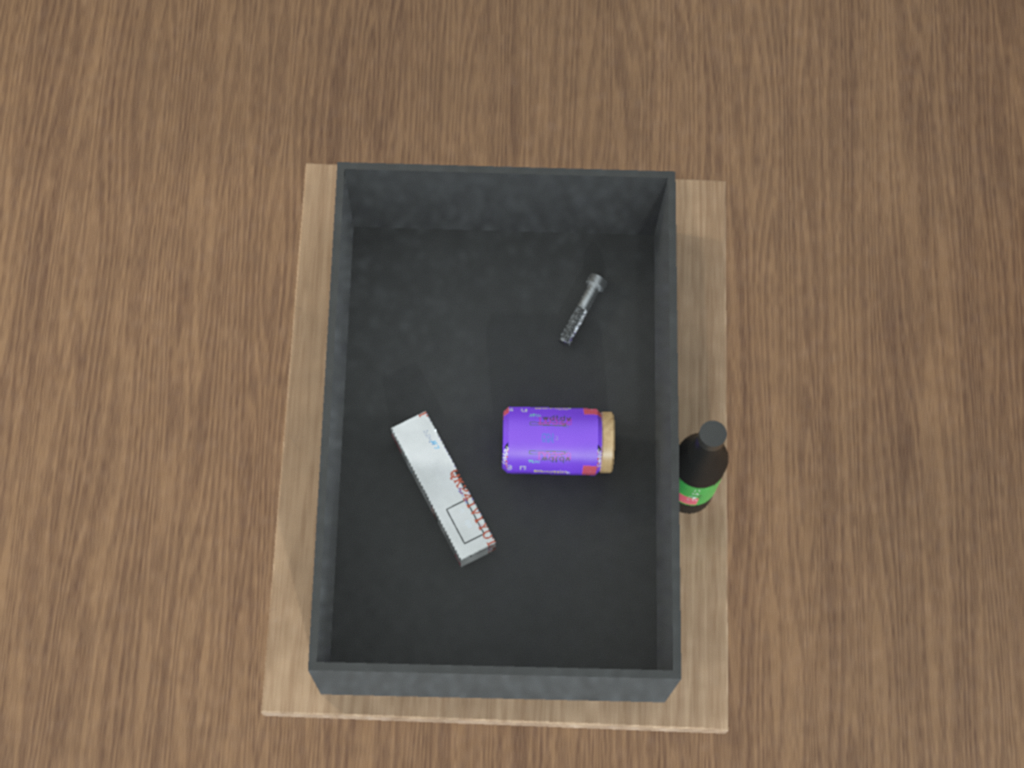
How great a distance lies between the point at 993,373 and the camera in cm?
287.7

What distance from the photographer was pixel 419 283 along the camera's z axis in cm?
217.6

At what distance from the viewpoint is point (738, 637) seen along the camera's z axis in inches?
107.29

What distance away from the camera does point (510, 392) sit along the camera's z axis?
2132mm

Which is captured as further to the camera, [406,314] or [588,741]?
[588,741]

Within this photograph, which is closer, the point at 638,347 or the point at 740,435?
the point at 638,347

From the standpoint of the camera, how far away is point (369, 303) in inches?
85.26

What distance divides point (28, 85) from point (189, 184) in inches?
13.57

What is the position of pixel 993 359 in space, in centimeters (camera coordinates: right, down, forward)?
(80.2, -4.1, 288.5)

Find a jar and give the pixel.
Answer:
(558, 441)

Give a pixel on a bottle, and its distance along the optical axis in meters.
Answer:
(701, 466), 1.935 meters

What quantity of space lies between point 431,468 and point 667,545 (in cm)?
30.4

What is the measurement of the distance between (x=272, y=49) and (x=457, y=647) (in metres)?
1.400

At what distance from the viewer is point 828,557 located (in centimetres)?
277.0

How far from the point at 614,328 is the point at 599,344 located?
0.029 metres

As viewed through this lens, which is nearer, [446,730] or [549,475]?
[549,475]

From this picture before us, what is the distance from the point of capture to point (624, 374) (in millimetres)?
2143

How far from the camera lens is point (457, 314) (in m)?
2.163

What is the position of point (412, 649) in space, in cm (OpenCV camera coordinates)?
(-11.6, 31.1, 202.7)
